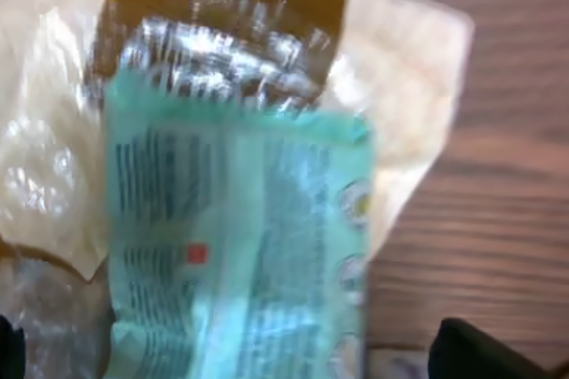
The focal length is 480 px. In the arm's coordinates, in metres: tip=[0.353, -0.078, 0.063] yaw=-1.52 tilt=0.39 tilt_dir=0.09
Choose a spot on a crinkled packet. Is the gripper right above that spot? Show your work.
Crinkled packet: at (228, 247)
Going straight down, the gripper lands at: (213, 306)
Error right in the picture ≈ 0.004 m
Error up in the picture ≈ 0.014 m
Picture right, in the arm's axes = (cos(yaw), sin(yaw)) = (cos(-1.52), sin(-1.52)) = (0.051, -0.999)
Picture up, in the arm's axes = (-sin(yaw), cos(yaw)) = (0.999, 0.051)
Move = error right · picture right + error up · picture up = 0.004 · (0.051, -0.999) + 0.014 · (0.999, 0.051) = (0.014, -0.003) m
New position = tip + move = (0.353, -0.078) + (0.014, -0.003) = (0.367, -0.081) m
Length of the move = √(0.014² + (-0.003)²) = 0.014 m
Lined up (within 0.02 m)? 0.014 < 0.02, so yes
